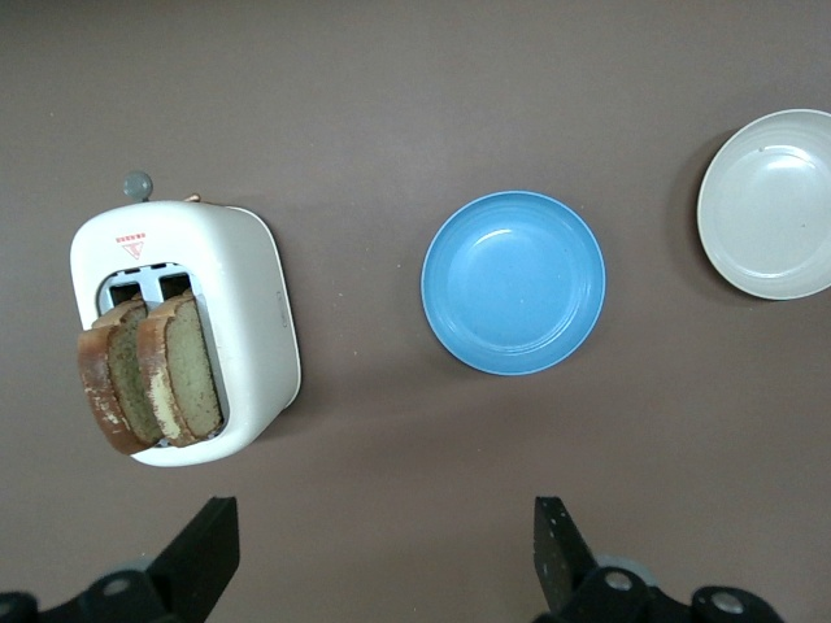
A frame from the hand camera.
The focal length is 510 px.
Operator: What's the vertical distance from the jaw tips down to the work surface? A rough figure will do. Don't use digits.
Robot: Forty-one centimetres
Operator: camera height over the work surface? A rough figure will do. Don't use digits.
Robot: Fifty-seven centimetres
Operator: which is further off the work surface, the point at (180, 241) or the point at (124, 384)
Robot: The point at (124, 384)
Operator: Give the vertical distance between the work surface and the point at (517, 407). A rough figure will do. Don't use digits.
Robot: Zero centimetres
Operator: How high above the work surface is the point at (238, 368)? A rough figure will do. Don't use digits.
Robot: Sixteen centimetres
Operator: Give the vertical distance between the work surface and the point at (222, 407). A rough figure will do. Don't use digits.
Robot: Sixteen centimetres
